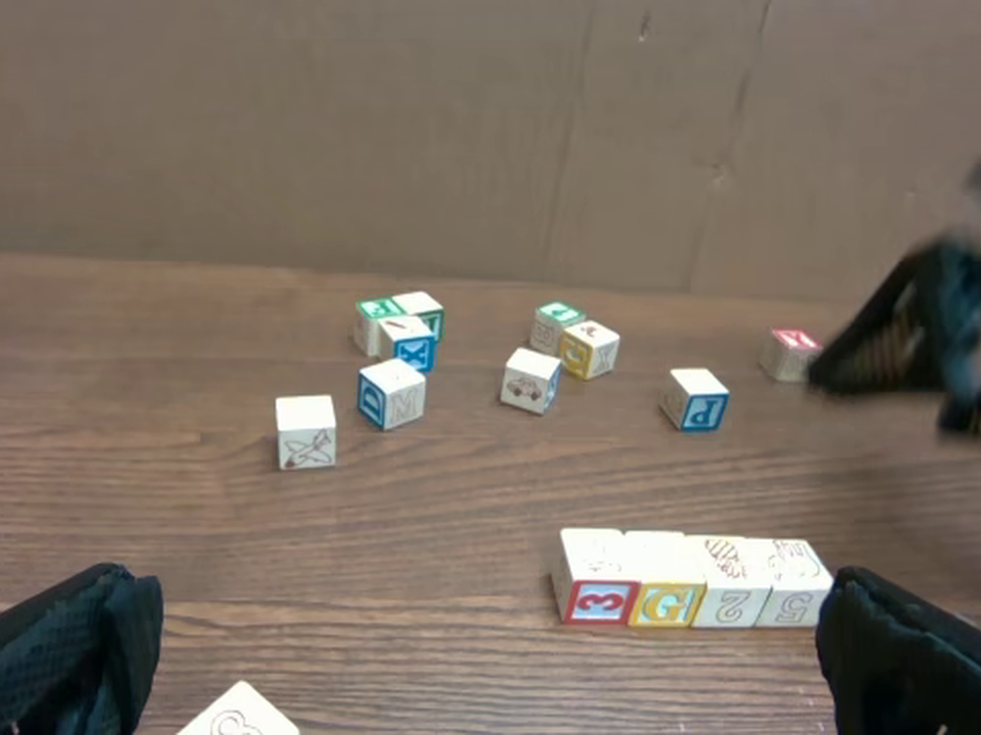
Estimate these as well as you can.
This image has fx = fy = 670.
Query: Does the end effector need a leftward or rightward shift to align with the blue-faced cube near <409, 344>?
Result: left
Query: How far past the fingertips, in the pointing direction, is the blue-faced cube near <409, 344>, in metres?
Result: 0.348 metres
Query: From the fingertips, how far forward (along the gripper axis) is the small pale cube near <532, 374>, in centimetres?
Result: 31.7 centimetres
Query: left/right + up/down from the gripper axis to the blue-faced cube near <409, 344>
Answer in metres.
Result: 0.037 metres to the left / 0.113 metres down
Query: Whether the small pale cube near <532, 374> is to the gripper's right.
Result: yes
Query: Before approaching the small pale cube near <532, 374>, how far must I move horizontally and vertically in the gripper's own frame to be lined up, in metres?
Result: 0.044 metres to the right / 0.121 metres down
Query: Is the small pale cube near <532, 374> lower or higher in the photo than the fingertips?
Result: higher
